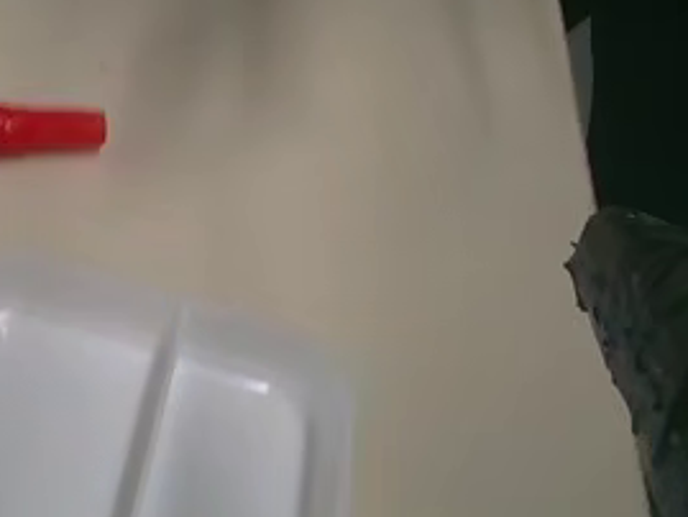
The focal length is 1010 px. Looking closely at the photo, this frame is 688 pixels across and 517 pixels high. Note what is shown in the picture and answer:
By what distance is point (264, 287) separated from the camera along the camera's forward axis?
0.238m

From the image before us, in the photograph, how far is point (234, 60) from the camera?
0.951 feet

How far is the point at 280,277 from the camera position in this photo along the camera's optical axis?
0.241 metres

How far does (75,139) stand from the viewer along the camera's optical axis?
0.242m

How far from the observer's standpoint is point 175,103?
269mm

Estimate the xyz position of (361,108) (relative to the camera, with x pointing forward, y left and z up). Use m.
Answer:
(0.296, -0.004, 0.043)

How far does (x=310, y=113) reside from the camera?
286 millimetres

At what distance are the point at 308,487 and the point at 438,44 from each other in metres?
0.174

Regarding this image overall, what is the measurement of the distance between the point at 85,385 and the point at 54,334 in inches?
0.53

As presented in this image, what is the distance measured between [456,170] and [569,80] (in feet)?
0.250

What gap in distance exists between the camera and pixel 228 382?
0.216 metres

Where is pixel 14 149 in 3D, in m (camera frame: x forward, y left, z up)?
(0.234, 0.079, 0.026)

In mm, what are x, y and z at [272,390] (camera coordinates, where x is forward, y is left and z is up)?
(219, 16, -28)

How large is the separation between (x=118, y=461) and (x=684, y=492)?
0.129m

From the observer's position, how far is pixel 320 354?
0.754 feet

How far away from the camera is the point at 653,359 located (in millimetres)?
94
